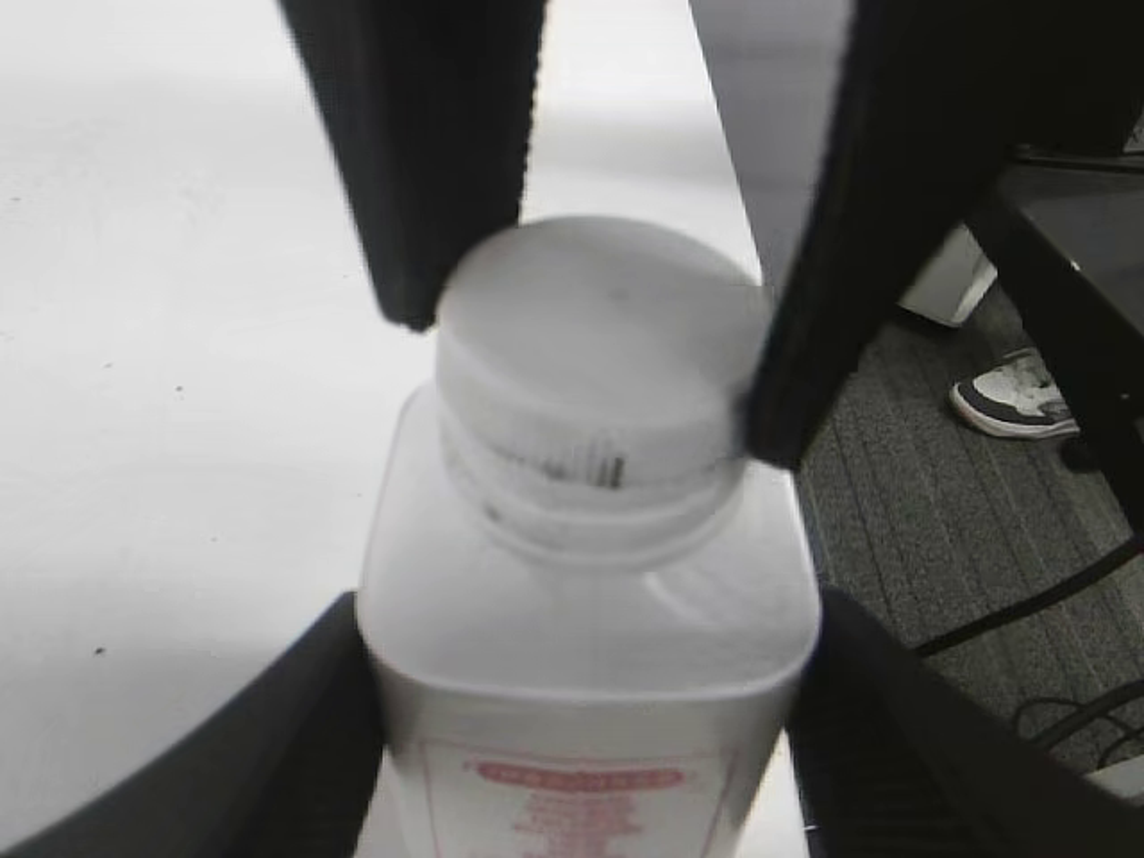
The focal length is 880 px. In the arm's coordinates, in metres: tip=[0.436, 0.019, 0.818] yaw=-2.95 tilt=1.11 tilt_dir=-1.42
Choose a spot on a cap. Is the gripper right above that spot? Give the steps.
Cap: pixel (601, 340)
Spot straight below the gripper: (592, 659)
Error right in the picture ≈ -0.003 m
Error up in the picture ≈ 0.014 m
Picture right, in the arm's axes = (cos(yaw), sin(yaw)) = (cos(-2.95), sin(-2.95)) = (-0.982, -0.190)
Picture up, in the arm's axes = (-sin(yaw), cos(yaw)) = (0.190, -0.982)
Move = error right × picture right + error up × picture up = -0.003 × (-0.982, -0.190) + 0.014 × (0.190, -0.982) = (0.006, -0.013) m
New position = tip + move = (0.436, 0.019) + (0.006, -0.013) = (0.442, 0.006) m
Distance to move = √(0.006² + (-0.013)²) = 0.014 m
Lined up (within 0.02 m)? 0.014 < 0.02, so yes
